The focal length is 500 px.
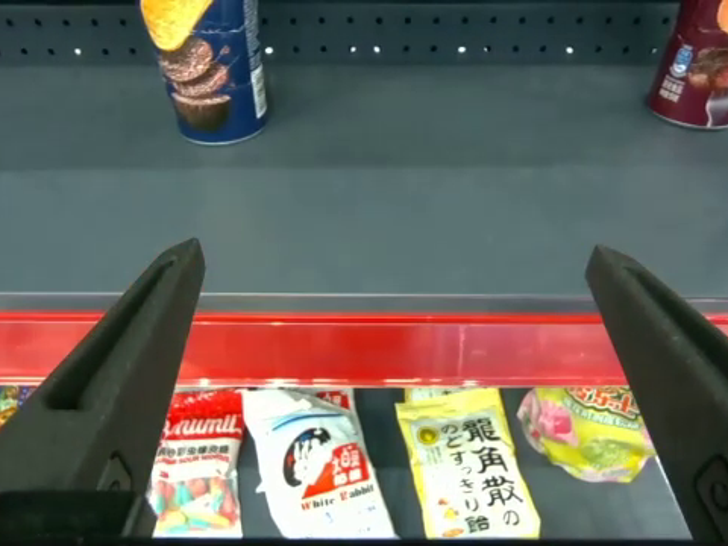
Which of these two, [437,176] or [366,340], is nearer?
[366,340]

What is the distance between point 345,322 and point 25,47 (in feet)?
1.175

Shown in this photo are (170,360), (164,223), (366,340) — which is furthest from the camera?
(164,223)

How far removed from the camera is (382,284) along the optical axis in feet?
0.695

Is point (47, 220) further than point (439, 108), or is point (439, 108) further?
point (439, 108)

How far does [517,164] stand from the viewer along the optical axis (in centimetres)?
28.4

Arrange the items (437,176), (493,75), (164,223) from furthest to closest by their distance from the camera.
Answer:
1. (493,75)
2. (437,176)
3. (164,223)

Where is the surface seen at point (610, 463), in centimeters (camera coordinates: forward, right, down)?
(47.9, 23.8, 18.4)

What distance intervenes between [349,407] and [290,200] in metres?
0.324

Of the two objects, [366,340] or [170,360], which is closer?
[170,360]

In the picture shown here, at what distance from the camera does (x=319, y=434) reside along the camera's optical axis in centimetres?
47.1

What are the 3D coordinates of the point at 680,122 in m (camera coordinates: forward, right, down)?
(0.319, 0.201, -0.096)

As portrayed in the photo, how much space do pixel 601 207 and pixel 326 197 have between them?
139 millimetres

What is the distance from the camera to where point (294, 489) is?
464 mm

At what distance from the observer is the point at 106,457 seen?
0.247ft

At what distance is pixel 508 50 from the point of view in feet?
1.252

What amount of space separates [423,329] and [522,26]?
11.11 inches

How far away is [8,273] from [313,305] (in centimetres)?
13.7

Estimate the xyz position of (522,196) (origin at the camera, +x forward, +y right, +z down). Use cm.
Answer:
(26.0, 8.2, -3.9)

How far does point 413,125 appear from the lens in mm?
317

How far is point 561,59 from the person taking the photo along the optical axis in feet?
1.262

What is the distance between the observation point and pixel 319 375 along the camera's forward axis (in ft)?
0.690

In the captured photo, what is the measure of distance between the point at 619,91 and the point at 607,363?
23.4 centimetres
